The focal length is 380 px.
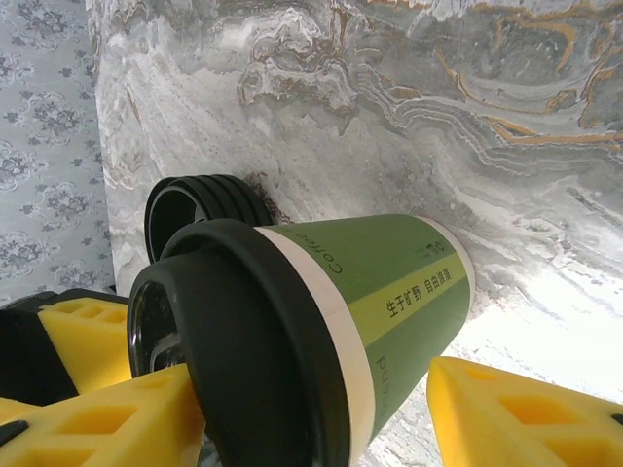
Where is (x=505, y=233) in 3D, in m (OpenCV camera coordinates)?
(0.080, 0.000, 0.157)

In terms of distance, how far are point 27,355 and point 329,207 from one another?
165 millimetres

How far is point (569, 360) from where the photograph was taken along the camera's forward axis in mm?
148

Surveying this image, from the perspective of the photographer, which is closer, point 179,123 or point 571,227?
point 571,227

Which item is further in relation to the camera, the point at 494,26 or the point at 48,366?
the point at 48,366

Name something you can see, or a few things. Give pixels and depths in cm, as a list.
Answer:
- cup [389, 282]: 11.2 cm

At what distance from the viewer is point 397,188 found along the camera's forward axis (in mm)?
189

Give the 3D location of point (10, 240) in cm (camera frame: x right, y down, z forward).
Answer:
(-39.4, 0.9, 49.0)

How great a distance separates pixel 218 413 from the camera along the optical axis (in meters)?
0.07

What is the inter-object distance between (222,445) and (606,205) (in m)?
0.14

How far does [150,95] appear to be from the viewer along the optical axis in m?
0.36

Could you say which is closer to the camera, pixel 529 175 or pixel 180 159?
pixel 529 175

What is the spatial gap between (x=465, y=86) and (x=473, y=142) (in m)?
0.02

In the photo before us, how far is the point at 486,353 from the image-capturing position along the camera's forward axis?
0.17 m

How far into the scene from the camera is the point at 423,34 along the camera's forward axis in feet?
0.54

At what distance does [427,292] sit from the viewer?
0.418ft

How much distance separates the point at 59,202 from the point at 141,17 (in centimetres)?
30.5

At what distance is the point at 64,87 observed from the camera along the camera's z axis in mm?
493
